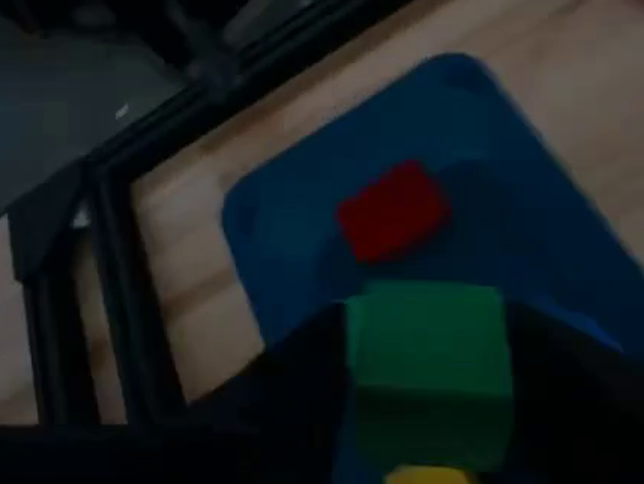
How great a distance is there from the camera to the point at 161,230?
31.6 cm

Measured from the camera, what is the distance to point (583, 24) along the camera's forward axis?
0.240 metres

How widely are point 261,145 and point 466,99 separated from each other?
14.3 centimetres

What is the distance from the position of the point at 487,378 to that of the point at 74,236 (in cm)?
30.5

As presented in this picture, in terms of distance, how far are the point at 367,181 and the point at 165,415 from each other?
0.153m

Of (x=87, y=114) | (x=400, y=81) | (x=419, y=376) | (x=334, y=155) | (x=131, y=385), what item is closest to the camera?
(x=419, y=376)

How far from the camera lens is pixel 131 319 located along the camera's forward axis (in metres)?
0.280

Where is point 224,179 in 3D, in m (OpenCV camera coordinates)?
(-0.059, -0.038, 0.308)

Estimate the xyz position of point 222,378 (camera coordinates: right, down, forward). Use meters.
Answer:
(-0.051, 0.071, 0.264)

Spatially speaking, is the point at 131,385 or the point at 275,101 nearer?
the point at 131,385

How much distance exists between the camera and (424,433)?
0.082 m

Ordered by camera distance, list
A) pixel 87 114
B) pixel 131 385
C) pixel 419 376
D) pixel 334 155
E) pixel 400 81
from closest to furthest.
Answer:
pixel 419 376, pixel 400 81, pixel 334 155, pixel 131 385, pixel 87 114

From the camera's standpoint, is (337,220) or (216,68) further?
(216,68)

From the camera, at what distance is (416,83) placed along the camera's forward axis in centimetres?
19.6

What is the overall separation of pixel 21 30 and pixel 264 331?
95.28 inches

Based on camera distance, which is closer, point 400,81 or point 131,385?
point 400,81

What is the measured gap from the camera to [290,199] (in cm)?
22.7

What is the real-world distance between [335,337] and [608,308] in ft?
0.499

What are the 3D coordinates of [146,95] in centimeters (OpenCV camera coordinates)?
(-56.9, -48.1, 167.3)

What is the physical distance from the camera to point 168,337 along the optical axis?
286 millimetres

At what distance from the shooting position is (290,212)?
0.231 meters

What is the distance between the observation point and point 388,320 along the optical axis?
0.088 metres

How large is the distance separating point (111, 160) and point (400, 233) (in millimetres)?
207
